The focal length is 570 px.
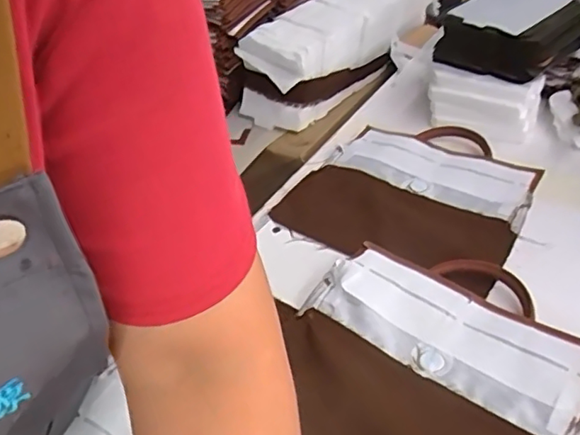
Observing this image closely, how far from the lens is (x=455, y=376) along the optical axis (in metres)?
0.466

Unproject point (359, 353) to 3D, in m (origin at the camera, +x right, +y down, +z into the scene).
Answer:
(0.059, 0.115, 0.481)

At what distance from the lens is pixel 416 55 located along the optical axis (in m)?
0.920

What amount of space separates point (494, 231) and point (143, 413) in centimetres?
44.5

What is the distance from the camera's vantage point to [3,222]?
0.164 metres

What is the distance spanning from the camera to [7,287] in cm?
17.5

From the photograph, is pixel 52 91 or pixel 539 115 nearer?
pixel 52 91

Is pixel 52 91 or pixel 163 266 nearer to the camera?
pixel 52 91

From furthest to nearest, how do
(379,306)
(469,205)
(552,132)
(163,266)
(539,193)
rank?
1. (552,132)
2. (539,193)
3. (469,205)
4. (379,306)
5. (163,266)

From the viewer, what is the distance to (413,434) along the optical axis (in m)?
0.421

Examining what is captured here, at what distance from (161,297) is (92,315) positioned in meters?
0.032

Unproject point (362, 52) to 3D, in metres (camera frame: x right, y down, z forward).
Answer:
(0.112, -0.254, 0.871)

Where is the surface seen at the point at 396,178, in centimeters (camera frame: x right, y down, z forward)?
(12.9, -4.7, 68.4)

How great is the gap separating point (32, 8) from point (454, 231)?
523 mm

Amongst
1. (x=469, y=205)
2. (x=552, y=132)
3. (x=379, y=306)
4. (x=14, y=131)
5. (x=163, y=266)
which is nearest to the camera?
(x=14, y=131)

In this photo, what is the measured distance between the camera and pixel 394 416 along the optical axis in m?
0.433

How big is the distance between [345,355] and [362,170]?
11.14 inches

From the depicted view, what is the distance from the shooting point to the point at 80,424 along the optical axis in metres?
0.445

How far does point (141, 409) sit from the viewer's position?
268 millimetres

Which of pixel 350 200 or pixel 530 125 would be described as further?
pixel 530 125

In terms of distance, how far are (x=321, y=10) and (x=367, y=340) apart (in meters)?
0.569

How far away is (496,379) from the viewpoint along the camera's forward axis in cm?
45.8

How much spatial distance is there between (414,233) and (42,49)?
0.507 metres
